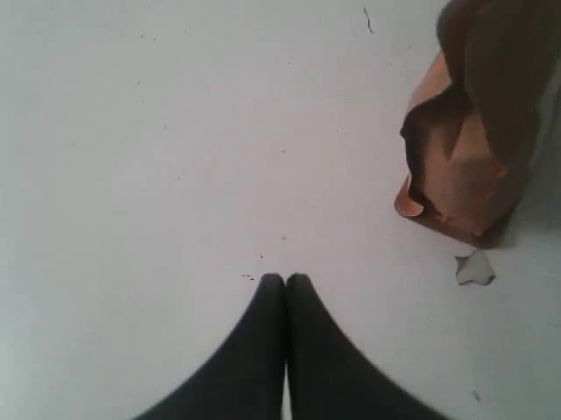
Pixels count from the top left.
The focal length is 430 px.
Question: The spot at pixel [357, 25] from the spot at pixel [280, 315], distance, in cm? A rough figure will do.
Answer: about 33 centimeters

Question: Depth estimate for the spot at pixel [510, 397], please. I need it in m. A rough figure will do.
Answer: about 0.22 meters

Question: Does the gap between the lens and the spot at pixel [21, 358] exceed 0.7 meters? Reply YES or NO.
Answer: NO

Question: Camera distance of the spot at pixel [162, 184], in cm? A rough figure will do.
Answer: about 35 centimeters

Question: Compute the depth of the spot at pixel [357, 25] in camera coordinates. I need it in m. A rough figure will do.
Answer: about 0.37 meters

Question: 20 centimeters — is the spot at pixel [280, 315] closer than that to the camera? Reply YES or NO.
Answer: YES

